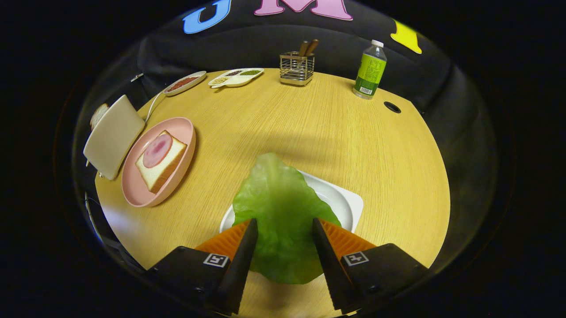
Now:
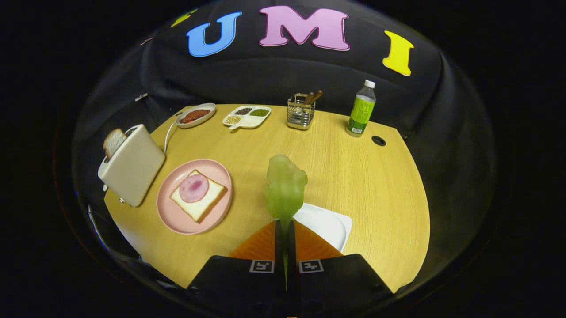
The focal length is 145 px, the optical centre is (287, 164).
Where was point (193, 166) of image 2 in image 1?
[163, 127]
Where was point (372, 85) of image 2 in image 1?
[381, 44]
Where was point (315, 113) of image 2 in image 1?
[316, 73]
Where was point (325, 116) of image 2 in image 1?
[328, 77]
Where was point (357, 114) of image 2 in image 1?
[366, 72]
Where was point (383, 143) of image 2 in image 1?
[397, 110]
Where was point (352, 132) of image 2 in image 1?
[360, 92]
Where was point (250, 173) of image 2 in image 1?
[224, 129]
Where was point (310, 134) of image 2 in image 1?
[308, 90]
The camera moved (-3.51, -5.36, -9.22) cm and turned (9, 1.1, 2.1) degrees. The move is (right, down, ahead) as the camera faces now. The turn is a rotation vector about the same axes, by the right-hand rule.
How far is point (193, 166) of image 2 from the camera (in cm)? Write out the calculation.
Same point in image 1: (163, 127)
Lens distortion: too large to triangulate
Depth ≈ 32.0 cm
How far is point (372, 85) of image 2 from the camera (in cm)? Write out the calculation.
Same point in image 1: (381, 44)
Lens distortion: too large to triangulate
Depth ≈ 29.4 cm
